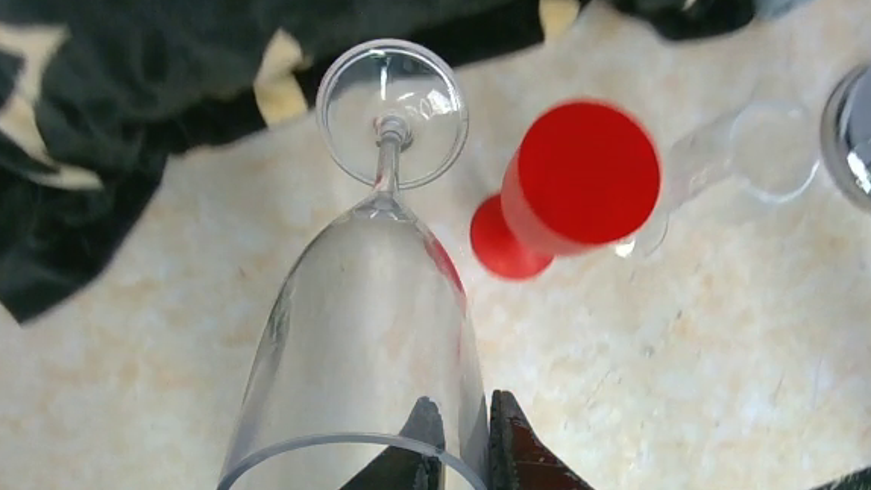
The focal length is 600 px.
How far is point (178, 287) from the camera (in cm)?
43.8
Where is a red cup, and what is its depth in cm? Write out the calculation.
Position in the image: (583, 178)
Edges: (511, 162), (626, 235)
Span in pixels = sqrt((626 - 511)^2 + (235 - 162)^2) = 136 px
True span: about 7.5 cm
Depth = focal length * true span / span in pixels = 600 * 7.5 / 136 = 33.1 cm
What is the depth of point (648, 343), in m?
0.507
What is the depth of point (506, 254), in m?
0.473
